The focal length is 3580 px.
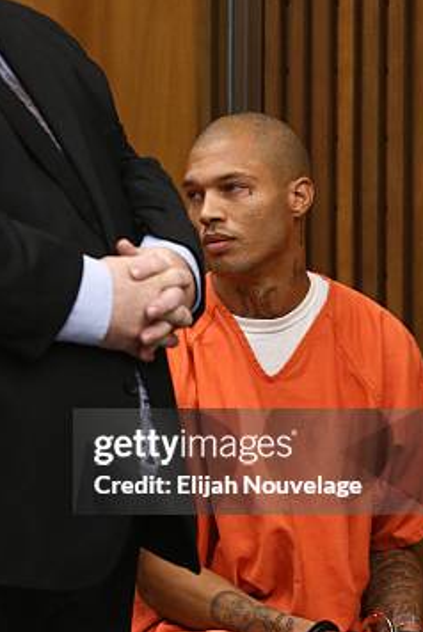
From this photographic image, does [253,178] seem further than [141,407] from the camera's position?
Yes

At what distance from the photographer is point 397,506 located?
610 centimetres

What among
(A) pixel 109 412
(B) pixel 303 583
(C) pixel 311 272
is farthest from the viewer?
(C) pixel 311 272

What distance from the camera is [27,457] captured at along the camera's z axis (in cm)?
380

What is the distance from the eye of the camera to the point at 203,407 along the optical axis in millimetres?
5940

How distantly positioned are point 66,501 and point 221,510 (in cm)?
199

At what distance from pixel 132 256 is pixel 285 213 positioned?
2359mm

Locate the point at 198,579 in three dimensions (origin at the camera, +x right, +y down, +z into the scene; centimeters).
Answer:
(-2, 42, 570)

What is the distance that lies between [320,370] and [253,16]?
3.32 feet

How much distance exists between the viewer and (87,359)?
3892mm

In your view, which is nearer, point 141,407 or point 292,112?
point 141,407

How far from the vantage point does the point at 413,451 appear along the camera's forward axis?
20.2ft

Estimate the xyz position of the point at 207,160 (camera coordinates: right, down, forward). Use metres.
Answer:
(-0.01, -0.27, 6.24)

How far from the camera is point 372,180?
766cm

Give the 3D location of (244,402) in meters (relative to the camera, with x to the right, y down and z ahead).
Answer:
(0.05, 0.14, 5.98)

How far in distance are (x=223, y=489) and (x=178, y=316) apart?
1934 millimetres

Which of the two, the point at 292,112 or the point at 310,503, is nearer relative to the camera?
the point at 310,503

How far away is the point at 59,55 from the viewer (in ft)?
14.0

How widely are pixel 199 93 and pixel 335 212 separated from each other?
1.02m

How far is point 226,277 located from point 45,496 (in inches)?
94.1

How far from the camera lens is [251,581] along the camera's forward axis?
5.80 meters

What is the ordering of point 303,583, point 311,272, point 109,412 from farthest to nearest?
1. point 311,272
2. point 303,583
3. point 109,412

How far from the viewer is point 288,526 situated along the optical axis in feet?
19.1
